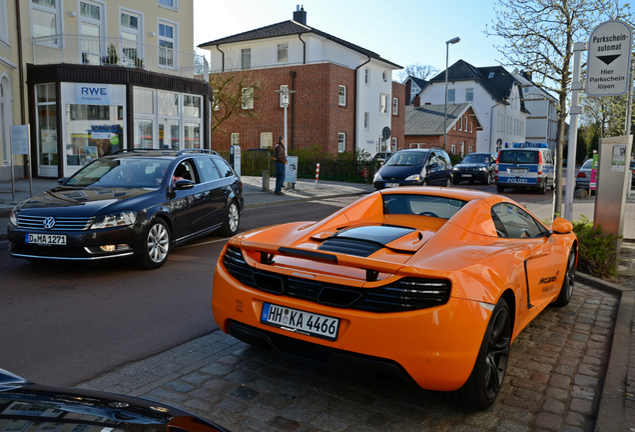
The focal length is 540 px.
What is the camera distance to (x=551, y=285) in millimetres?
5023

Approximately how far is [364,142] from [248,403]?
37.9 metres

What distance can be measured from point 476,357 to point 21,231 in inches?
234

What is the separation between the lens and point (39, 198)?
7312 millimetres

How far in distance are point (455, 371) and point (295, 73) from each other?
35.7 meters

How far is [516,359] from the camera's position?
434 cm

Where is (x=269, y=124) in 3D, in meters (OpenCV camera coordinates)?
(-3.49, -6.59, 38.69)

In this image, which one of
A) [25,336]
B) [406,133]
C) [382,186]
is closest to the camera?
[25,336]

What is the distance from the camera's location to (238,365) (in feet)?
13.4

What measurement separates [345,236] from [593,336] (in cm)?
268

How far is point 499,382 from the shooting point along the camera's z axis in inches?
140

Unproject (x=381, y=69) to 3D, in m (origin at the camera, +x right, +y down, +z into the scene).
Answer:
(5.12, -11.63, 42.66)

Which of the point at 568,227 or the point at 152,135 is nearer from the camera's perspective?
the point at 568,227

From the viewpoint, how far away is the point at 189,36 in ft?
87.6

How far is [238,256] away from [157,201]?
4.20 meters

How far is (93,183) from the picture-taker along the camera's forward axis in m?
8.04

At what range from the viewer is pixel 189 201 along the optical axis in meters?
8.44

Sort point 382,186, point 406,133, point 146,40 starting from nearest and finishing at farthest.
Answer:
point 382,186 < point 146,40 < point 406,133

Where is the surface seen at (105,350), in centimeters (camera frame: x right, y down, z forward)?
(-174, 110, 439)

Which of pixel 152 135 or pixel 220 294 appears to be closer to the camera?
pixel 220 294

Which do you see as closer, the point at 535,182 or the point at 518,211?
the point at 518,211

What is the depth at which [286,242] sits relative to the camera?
388 cm

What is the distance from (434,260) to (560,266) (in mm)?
2627
